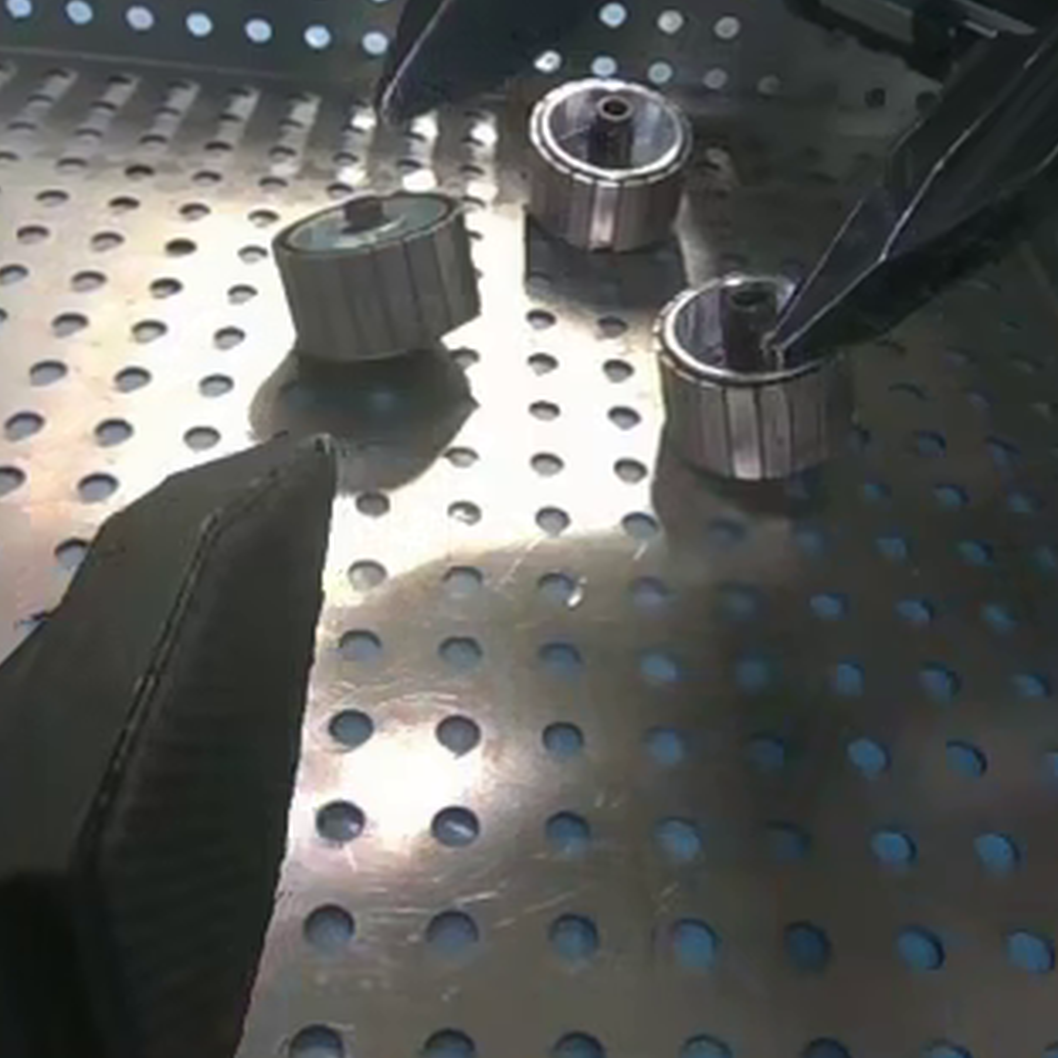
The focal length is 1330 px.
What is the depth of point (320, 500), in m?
0.100
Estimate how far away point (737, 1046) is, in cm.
15.5
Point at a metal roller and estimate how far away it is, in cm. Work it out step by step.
Location: (374, 272)
Edges: (285, 299), (469, 253)
Span in pixels = sqrt((469 - 285)^2 + (299 - 253)^2) = 190 px
Physical span: about 3.5 cm
Distance = focal length * physical span / span in pixels = 1330 * 3.5 / 190 = 24.5 cm
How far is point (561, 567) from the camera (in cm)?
21.5
